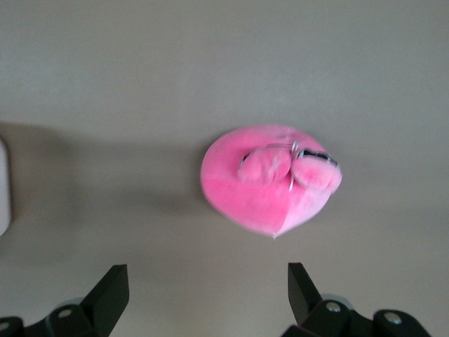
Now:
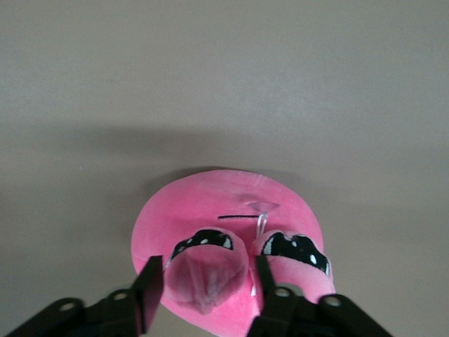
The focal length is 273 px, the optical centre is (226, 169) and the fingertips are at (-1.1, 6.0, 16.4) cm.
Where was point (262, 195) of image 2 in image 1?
[293, 135]
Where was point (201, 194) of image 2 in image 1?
[253, 134]
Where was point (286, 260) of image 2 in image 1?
[313, 157]
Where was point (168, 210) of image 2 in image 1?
[232, 143]
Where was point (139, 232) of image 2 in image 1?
[210, 160]
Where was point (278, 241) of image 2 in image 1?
[307, 151]
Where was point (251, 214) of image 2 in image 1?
[288, 143]
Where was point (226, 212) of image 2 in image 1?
[272, 142]
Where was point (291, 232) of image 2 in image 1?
[315, 149]
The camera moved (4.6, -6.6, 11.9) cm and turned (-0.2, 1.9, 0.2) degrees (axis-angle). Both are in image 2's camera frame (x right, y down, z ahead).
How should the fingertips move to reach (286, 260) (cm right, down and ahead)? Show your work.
In image 1: (313, 157)
Lens distortion: small
Corrected for the turn = (313, 157) rotated by (0.2, -1.9, -0.2) degrees = (303, 156)
Parallax in y = 156 - 260 = -104 px
Pixels from centre = 156 - 169 = -13 px
Depth = (focal length * move down - pixels from centre * move ahead) / parallax = (273 * (-6.6) - (-13) * 11.9) / (-104) = (-1801.8 - (-154.7)) / (-104) = -1647.1 / (-104) = 15.8 cm
Right of the camera = (x - centre x) * depth / focal length = (286 - 226) * 15.8 / 273 = 3.5 cm
Down from the camera = (y - centre y) * depth / focal length = (260 - 169) * 15.8 / 273 = 5.3 cm
From the fingertips = (right, down, depth) - fingertips = (3.5, 5.3, 15.8) - (-1.1, 6.0, 16.4) = (4.6, -0.7, -0.6) cm
Is that point where the fingertips would close? maybe
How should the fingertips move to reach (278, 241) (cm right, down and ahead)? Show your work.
In image 1: (307, 151)
Lens distortion: small
Corrected for the turn = (307, 151) rotated by (0.2, -1.9, -0.2) degrees = (297, 150)
Parallax in y = 150 - 241 = -91 px
Pixels from centre = 150 - 169 = -19 px
Depth = (focal length * move down - pixels from centre * move ahead) / parallax = (273 * (-6.6) - (-19) * 11.9) / (-91) = (-1801.8 - (-226.1)) / (-91) = -1575.7 / (-91) = 17.3 cm
Right of the camera = (x - centre x) * depth / focal length = (278 - 226) * 17.3 / 273 = 3.3 cm
Down from the camera = (y - centre y) * depth / focal length = (241 - 169) * 17.3 / 273 = 4.6 cm
From the fingertips = (right, down, depth) - fingertips = (3.3, 4.6, 17.3) - (-1.1, 6.0, 16.4) = (4.4, -1.4, 0.9) cm
Is that point where the fingertips would close? maybe
